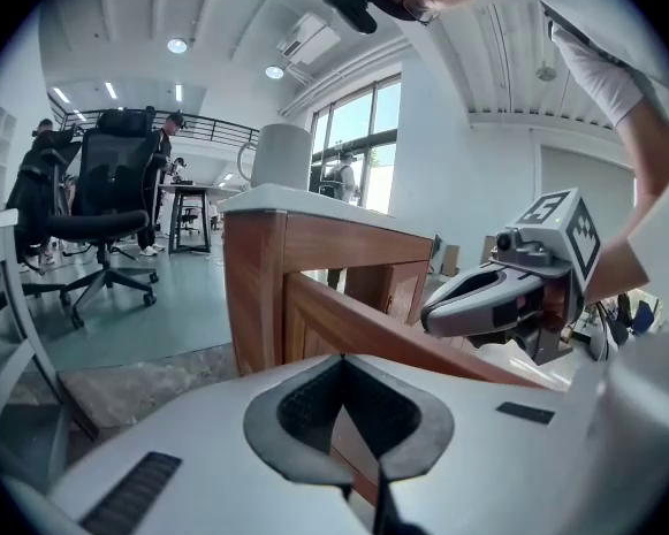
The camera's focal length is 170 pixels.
Operator: Please determine how far apart point <401, 300> and point <441, 218> are. Use m. Return JSON.
Robot: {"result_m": 2.78}
Operator: What's the z-distance of point <365, 172> from the camera? Use m. Return JSON.
Robot: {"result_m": 3.89}
Operator: What's the extra depth of point <441, 218> beyond point <319, 259>? Use m. Return JSON.
Robot: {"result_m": 2.34}
Operator: Tell me the distance from the viewpoint to point <401, 300>. Use m. Return JSON.
Robot: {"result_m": 0.51}
Operator: Can you tell me whether point <278, 113> or point <341, 137> is closer to the camera? Return JSON.
Robot: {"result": "point <341, 137>"}
Operator: How distant is point <409, 169> from point <319, 259>? Use m. Return JSON.
Robot: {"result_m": 3.49}
